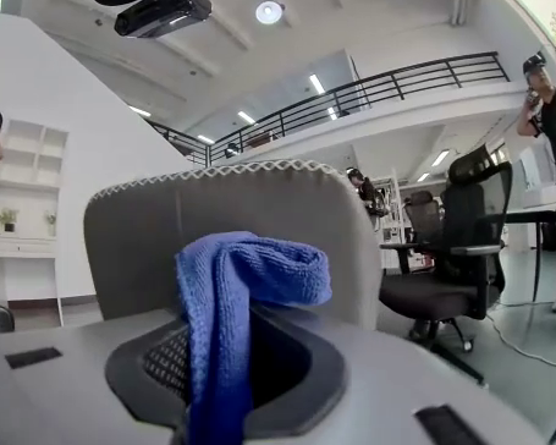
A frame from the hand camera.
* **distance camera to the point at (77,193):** 50.4 inches
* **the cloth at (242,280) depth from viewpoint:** 3.6 inches
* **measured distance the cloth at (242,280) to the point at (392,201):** 153.2 inches
